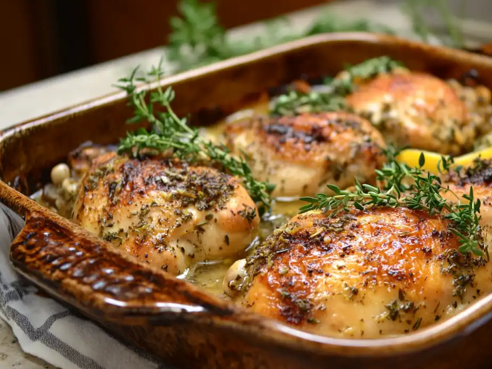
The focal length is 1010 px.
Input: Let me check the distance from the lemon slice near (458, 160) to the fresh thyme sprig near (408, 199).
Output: Looks like 8.6 cm.
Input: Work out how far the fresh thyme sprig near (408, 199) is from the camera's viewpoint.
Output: It's 43.6 cm away.
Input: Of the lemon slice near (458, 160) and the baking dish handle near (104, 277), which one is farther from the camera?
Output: The lemon slice is further.
